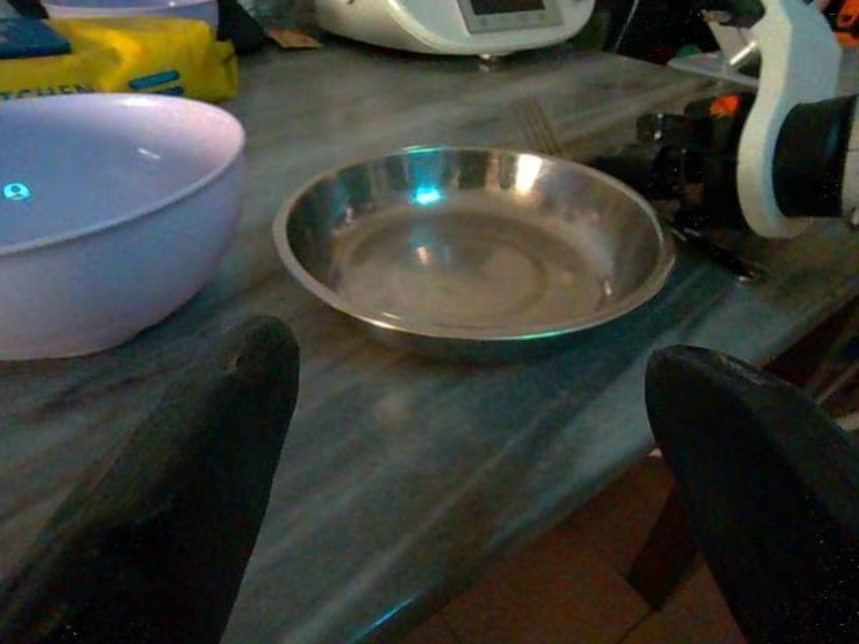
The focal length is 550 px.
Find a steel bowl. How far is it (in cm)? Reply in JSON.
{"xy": [470, 248], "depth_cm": 25.2}
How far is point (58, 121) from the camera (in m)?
0.225
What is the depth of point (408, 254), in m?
0.247
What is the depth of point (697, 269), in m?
0.251
